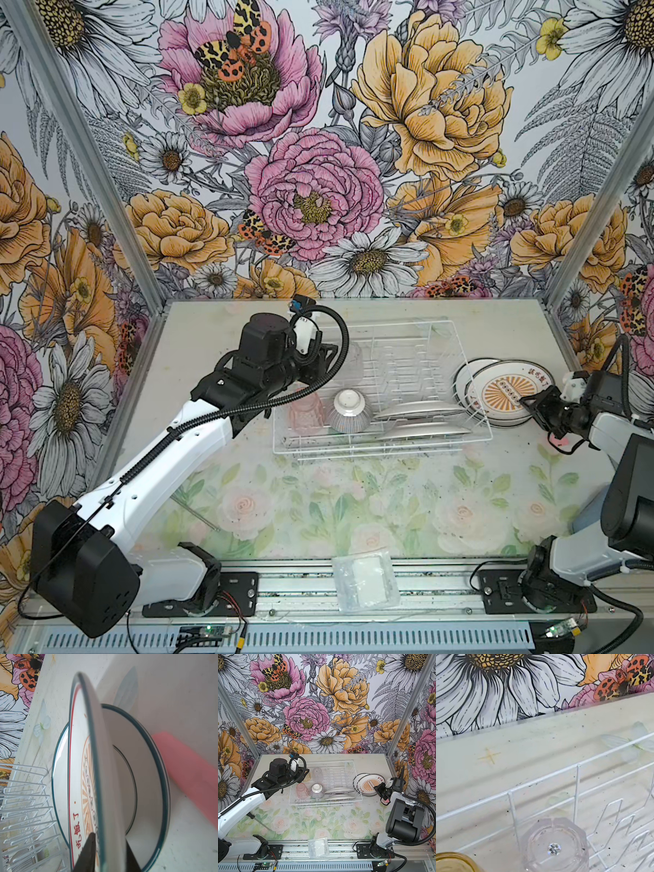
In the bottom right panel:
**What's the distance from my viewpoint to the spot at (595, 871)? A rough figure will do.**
0.39 meters

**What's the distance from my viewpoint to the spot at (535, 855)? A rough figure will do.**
0.28 meters

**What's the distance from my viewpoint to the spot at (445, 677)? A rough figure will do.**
0.49 meters

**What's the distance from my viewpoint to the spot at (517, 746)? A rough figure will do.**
0.53 meters

